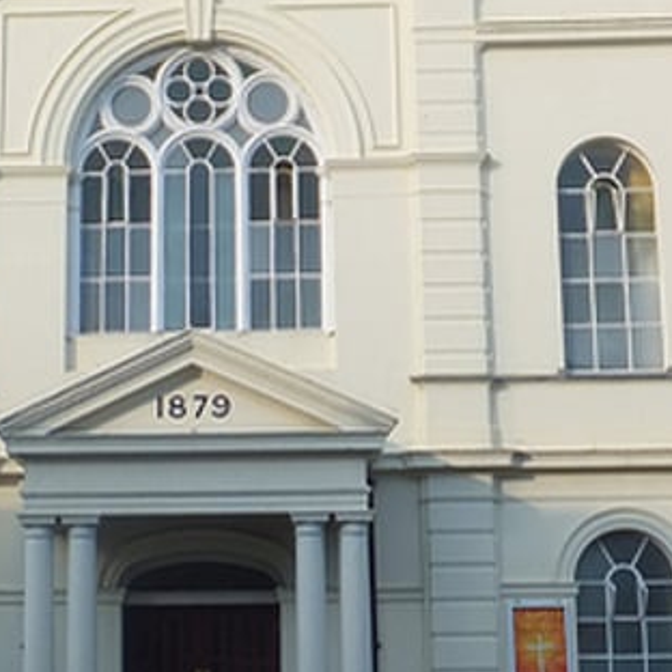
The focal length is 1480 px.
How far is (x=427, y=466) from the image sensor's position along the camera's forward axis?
17.7 meters

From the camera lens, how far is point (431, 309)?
1832cm

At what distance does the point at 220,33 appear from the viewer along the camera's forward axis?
759 inches

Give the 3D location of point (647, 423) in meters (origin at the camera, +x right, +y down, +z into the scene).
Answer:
(3.78, 1.08, 18.33)

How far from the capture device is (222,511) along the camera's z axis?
16.3m

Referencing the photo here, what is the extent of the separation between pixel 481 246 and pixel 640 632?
5058mm

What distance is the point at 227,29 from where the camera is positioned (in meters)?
19.2

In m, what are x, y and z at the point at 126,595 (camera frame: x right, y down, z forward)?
(-2.57, 3.18, 17.83)

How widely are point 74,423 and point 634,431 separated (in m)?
6.81

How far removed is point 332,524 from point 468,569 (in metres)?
1.99

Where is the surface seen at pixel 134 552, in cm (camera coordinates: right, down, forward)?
(-245, 263, 1773)

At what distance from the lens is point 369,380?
1814 centimetres

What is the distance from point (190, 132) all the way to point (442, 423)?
4.96m

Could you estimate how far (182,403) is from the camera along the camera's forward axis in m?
16.8

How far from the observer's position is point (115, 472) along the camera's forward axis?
16.3m

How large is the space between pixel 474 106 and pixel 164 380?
17.9 ft

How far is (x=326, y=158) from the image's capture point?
61.8 feet

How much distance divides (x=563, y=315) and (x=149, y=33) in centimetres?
638
